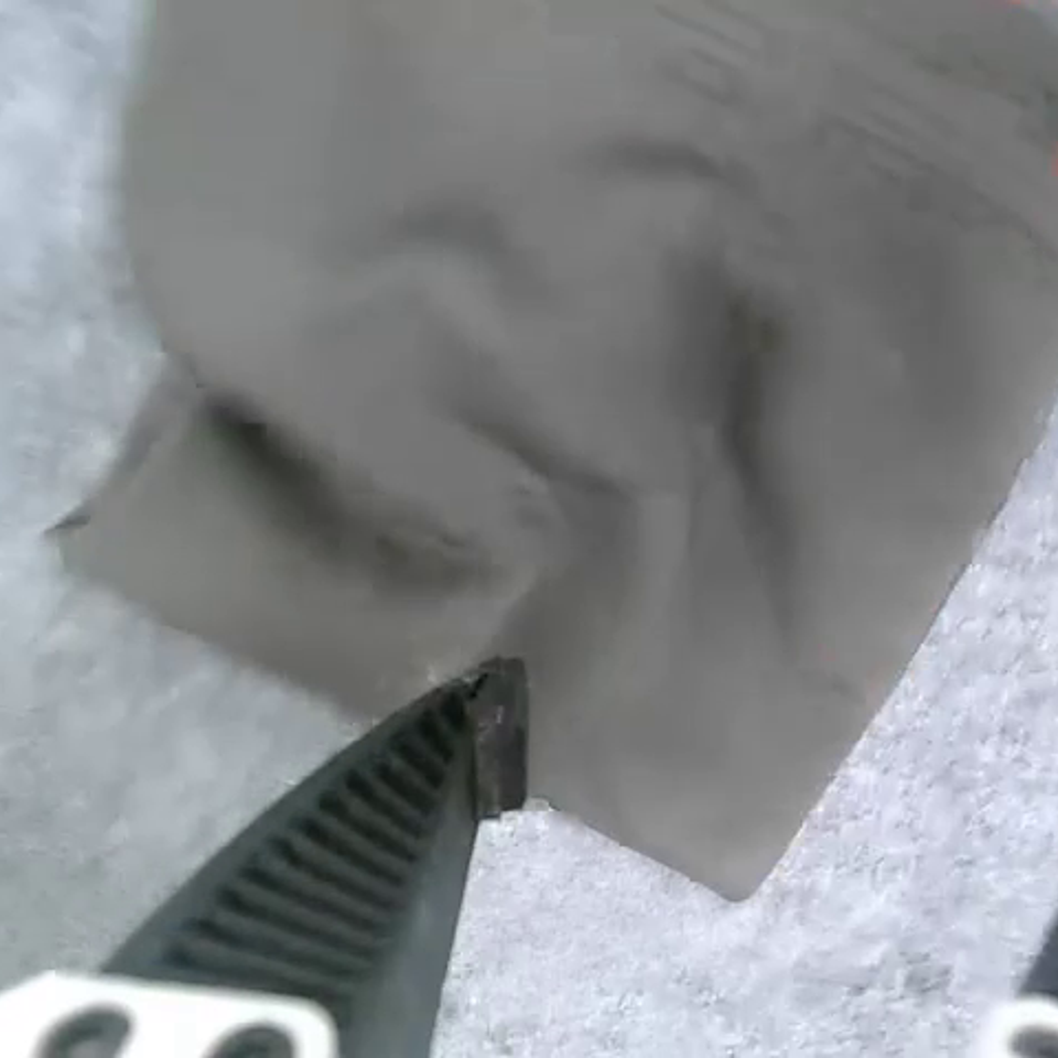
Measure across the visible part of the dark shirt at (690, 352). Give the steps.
Real span ~ 19.9 cm
Opposite edges: (134, 81), (1000, 503)
Apparent span = sqrt((1000 - 134)**2 + (503 - 81)**2) = 963 px
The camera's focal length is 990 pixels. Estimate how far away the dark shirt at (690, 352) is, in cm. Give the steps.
Depth = focal length * real span / apparent span = 990 * 19.9 / 963 = 20.5 cm
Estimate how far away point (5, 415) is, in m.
0.201
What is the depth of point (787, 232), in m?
0.205
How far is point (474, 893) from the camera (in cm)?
25.4
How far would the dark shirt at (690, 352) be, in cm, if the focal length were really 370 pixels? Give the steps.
Depth = focal length * real span / apparent span = 370 * 19.9 / 963 = 7.6 cm
